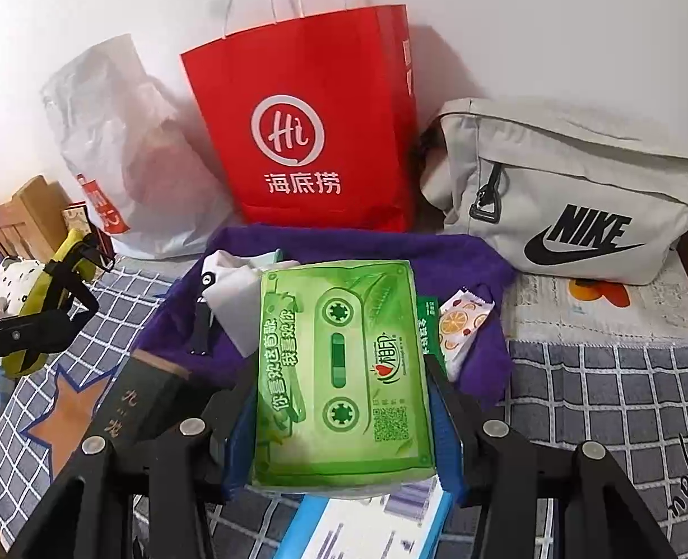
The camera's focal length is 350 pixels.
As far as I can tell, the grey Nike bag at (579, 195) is 271 millimeters from the camera.
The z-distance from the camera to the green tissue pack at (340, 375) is 95 millimeters.
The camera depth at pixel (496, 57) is 318 millimeters.
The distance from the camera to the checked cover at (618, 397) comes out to 230 millimeters.
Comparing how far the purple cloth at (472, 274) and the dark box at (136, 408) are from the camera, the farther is the purple cloth.
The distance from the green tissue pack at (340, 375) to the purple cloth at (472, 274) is 268 millimeters.
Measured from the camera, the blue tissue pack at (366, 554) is 152 millimeters away.
